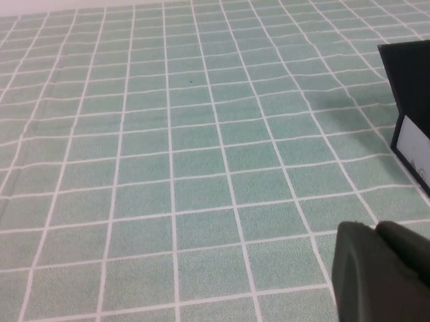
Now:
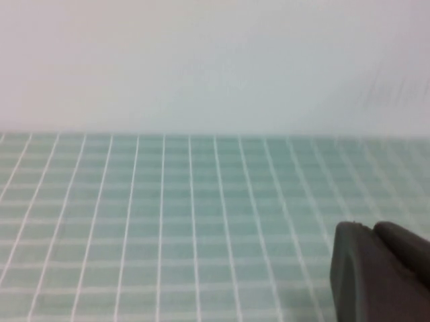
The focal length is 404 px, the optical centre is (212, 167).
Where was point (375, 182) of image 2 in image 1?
[404, 10]
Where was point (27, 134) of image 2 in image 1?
[16, 17]
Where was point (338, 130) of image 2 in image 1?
out of view
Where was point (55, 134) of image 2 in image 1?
[43, 17]
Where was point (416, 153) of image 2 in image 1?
out of view
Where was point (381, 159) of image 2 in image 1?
out of view
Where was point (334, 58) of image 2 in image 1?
out of view
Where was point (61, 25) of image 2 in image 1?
out of view
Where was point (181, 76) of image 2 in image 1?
out of view
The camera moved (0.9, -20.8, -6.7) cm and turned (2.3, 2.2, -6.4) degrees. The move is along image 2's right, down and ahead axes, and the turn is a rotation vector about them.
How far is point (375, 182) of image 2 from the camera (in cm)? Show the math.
Same point in image 1: (404, 10)
Lens distortion: small
Corrected for the turn = (404, 10) rotated by (-2.3, -2.2, 6.4) degrees = (398, 52)
Shift in y = 52 − 182 = -130 px
Pixels from centre = 52 − 167 = -115 px
Depth = (focal length × move down − pixels from centre × move ahead) / shift = (404 × (-20.8) − (-115) × (-6.7)) / (-130) = (-8403.2 − 770.5) / (-130) = -9173.7 / (-130) = 70.6 cm
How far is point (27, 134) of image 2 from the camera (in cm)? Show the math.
Same point in image 1: (16, 17)
Lens distortion: small
Corrected for the turn = (16, 17) rotated by (-2.3, -2.2, 6.4) degrees = (17, 11)
Shift in y = 11 − 134 = -123 px
Pixels from centre = 11 − 167 = -156 px
Depth = (focal length × move down − pixels from centre × move ahead) / shift = (404 × (-20.8) − (-156) × (-6.7)) / (-123) = (-8403.2 − 1045.2) / (-123) = -9448.4 / (-123) = 76.8 cm
